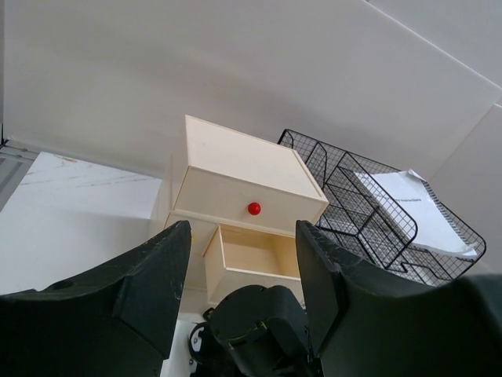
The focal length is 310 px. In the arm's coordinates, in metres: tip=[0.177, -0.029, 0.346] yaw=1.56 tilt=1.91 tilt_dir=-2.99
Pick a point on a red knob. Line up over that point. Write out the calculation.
Red knob: at (253, 208)
Going straight down, the gripper lands: below the image
Gap right in the image ≈ 0.068 m
Gap up in the image ≈ 0.257 m
Image right, in the arm's axes = (cos(yaw), sin(yaw)) = (cos(1.56), sin(1.56)) = (0.011, 1.000)
Image up, in the arm's axes = (-sin(yaw), cos(yaw)) = (-1.000, 0.011)
Move = gap right · image right + gap up · image up = 0.068 · (0.011, 1.000) + 0.257 · (-1.000, 0.011) = (-0.256, 0.071) m
New position = tip + move = (0.177, -0.029) + (-0.256, 0.071) = (-0.079, 0.042) m
Length of the move = √((-0.256)² + 0.071²) = 0.266 m
Lined up already (within 0.02 m)? 0.266 ≥ 0.02, so no
